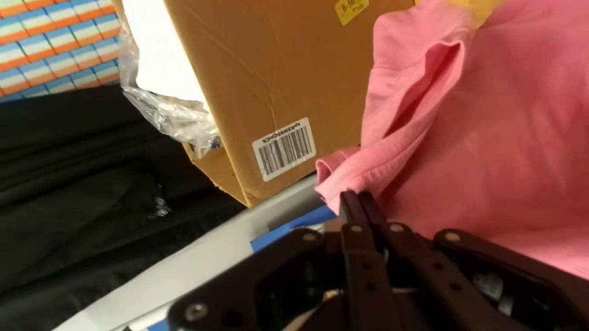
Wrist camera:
The nearer to the camera, of the surface at (262, 73) and the surface at (454, 156), is the surface at (454, 156).
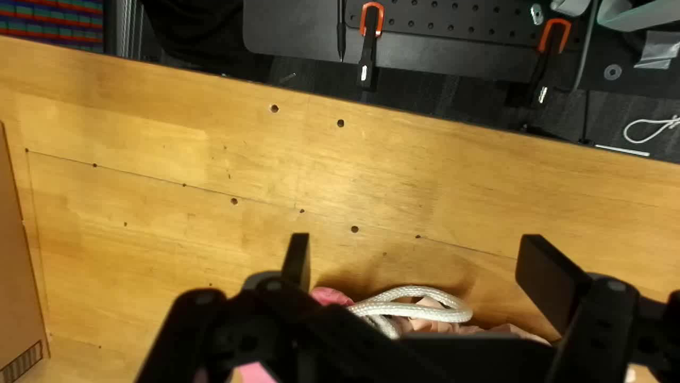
The nearer to the camera, of the surface at (196, 48) and the surface at (198, 304), is the surface at (198, 304).
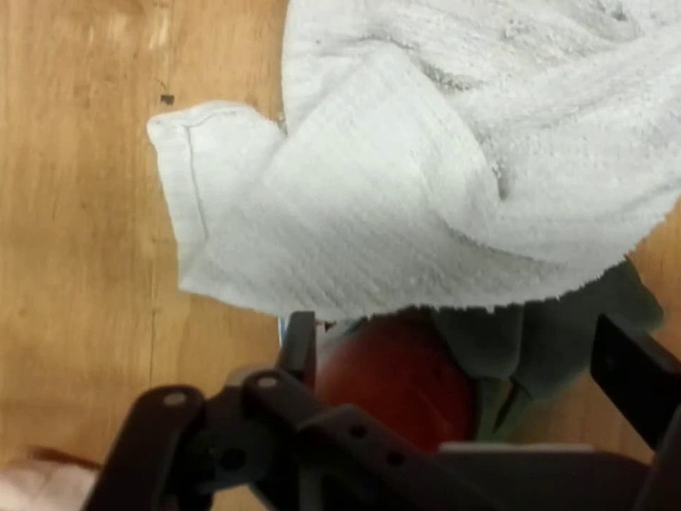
The nearer to the camera, of the surface at (21, 106) and the white cloth @ (442, 178), is the white cloth @ (442, 178).
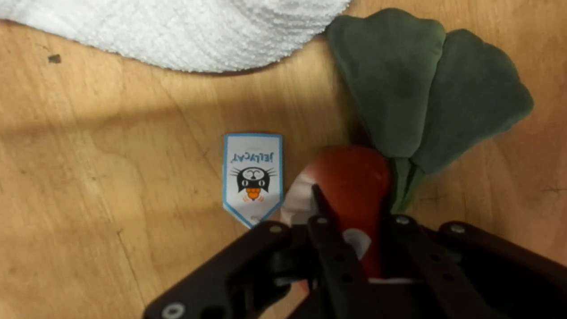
The nearer to the camera, of the red plush toy @ (354, 173) and the white paper tag @ (253, 175), is the red plush toy.
